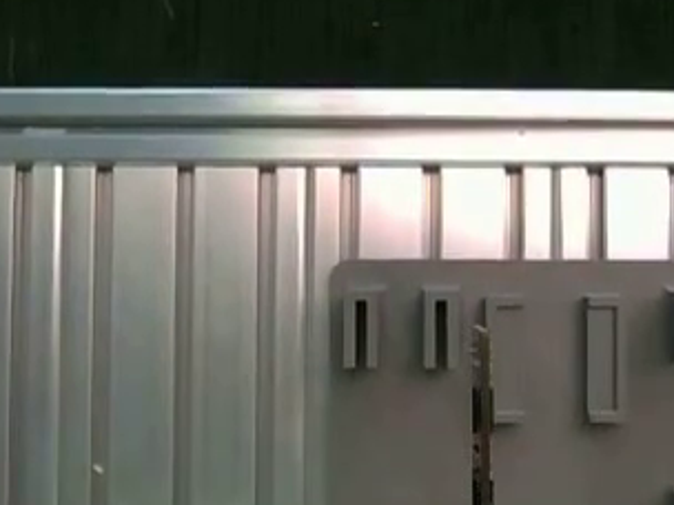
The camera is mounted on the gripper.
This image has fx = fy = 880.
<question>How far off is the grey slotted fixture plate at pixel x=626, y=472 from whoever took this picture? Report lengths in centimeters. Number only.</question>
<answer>40.0</answer>
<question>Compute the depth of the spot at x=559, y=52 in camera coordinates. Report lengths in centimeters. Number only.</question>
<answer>120.0</answer>
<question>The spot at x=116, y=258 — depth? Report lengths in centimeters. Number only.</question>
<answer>43.5</answer>
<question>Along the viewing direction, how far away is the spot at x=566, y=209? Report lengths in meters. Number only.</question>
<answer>0.416</answer>
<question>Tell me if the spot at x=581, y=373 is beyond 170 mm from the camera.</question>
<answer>yes</answer>
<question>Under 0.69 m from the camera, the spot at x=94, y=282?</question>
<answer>yes</answer>
